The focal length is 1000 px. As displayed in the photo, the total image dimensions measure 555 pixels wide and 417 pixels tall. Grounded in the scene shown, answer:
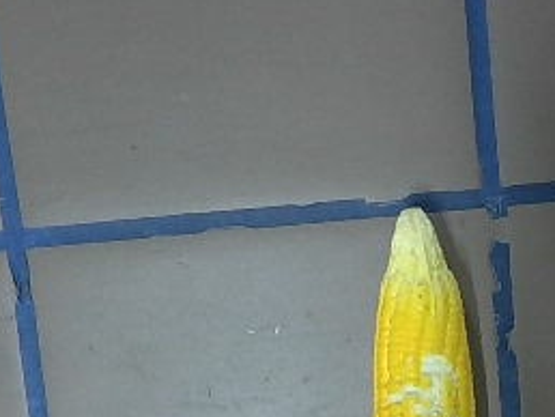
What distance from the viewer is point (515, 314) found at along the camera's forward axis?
1.557 ft

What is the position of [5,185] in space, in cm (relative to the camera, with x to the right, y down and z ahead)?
(-13.1, -1.0, 51.0)

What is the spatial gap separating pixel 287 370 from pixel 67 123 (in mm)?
159

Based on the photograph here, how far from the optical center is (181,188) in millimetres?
497

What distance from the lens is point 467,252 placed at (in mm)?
477

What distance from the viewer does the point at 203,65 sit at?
0.493m

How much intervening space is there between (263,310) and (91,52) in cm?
14.7

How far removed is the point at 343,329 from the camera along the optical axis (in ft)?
1.600

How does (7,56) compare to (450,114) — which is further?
(7,56)

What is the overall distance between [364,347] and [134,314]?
115mm

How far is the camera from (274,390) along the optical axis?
1.620ft

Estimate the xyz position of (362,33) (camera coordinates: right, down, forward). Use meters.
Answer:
(0.041, -0.082, 0.482)

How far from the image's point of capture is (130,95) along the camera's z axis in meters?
0.499

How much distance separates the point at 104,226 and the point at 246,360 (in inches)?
3.73

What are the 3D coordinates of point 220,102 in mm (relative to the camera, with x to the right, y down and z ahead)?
(-26, -50, 493)

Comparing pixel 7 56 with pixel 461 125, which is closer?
pixel 461 125

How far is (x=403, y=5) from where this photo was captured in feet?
1.570

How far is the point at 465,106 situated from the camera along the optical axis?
475 millimetres

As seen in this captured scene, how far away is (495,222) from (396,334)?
3.15 inches

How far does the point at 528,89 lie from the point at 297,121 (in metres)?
0.111
